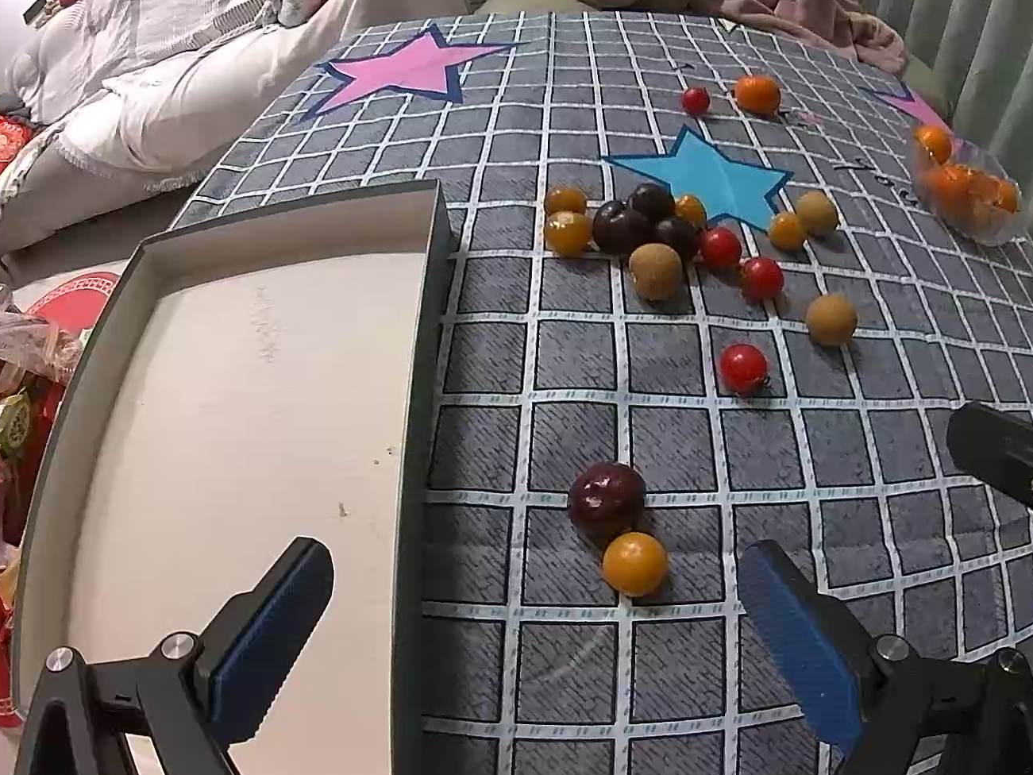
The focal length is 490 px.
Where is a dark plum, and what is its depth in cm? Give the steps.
Position in the image: (606, 496)
Edges: (579, 529), (637, 472)
Apparent size = √((637 − 579)² + (529 − 472)²) = 81 px
Physical size ≈ 2.7 cm
Depth = focal length × physical size / apparent size = 490 × 2.7 / 81 = 16.3 cm
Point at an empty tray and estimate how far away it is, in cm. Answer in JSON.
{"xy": [417, 414], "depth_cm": 16.9}
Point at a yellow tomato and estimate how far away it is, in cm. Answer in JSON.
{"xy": [634, 562], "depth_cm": 14.9}
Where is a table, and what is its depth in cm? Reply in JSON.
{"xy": [688, 692], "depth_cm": 14.1}
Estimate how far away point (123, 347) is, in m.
0.212
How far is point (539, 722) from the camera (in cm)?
13.9
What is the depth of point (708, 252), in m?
0.224
